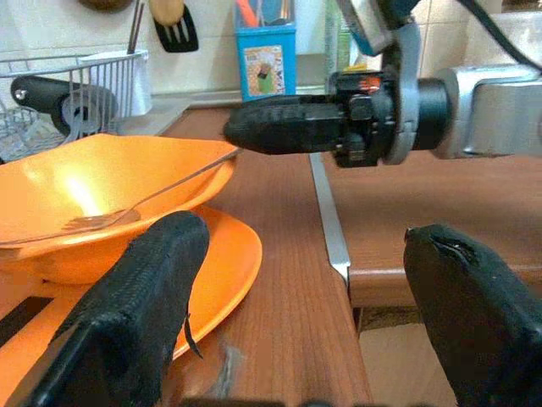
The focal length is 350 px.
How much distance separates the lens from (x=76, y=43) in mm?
695

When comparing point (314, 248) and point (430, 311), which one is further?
point (314, 248)

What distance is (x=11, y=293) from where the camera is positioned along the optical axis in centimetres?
21.1

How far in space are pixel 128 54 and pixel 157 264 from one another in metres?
0.552

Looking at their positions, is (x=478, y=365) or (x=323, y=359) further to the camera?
(x=323, y=359)

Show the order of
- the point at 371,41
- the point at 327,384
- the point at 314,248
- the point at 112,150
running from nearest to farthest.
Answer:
the point at 327,384, the point at 371,41, the point at 314,248, the point at 112,150

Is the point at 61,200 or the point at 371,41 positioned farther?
the point at 61,200

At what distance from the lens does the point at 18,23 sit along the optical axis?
0.678 meters

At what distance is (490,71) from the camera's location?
0.683 ft

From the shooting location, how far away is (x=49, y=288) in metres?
0.214

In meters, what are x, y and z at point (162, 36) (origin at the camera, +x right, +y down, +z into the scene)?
(-0.217, -0.331, 0.671)

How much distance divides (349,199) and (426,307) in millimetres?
236

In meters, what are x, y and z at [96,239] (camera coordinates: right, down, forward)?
(-0.075, 0.015, 0.145)

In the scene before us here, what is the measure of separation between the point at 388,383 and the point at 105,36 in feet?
2.526

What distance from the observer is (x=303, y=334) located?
187 millimetres

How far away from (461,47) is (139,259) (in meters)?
0.800

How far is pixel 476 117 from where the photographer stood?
21.2cm

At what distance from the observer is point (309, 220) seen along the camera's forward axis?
0.956 feet

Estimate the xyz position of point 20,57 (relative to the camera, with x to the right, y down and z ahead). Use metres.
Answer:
(-0.513, -0.300, 0.696)

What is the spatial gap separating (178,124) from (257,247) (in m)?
0.469

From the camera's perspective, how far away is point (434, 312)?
0.276 ft

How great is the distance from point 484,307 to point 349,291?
0.176 m

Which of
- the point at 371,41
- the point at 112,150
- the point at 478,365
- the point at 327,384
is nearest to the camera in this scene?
the point at 478,365
